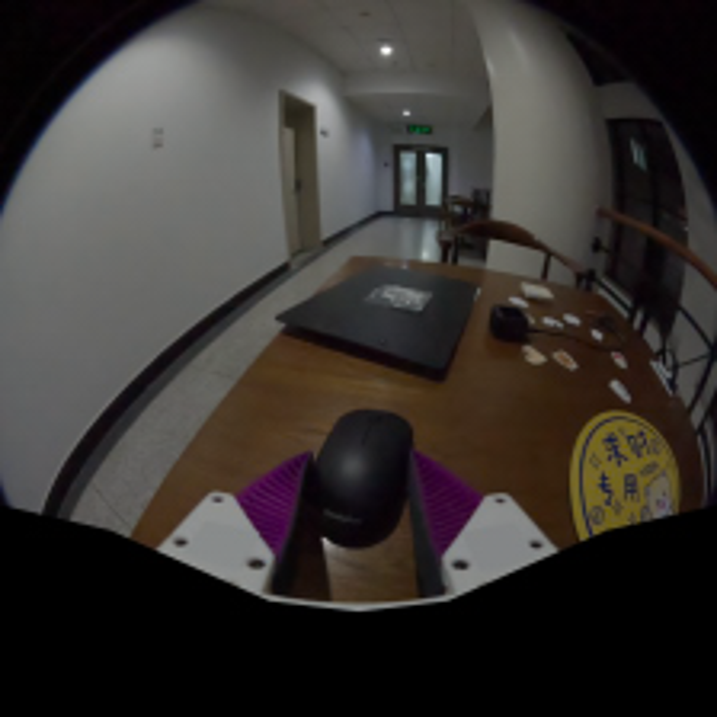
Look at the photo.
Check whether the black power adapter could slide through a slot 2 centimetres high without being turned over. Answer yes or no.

no

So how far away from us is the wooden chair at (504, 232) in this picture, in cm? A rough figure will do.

107 centimetres

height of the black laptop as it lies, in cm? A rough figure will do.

2 centimetres

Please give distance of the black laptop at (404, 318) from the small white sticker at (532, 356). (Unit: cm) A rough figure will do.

18 centimetres

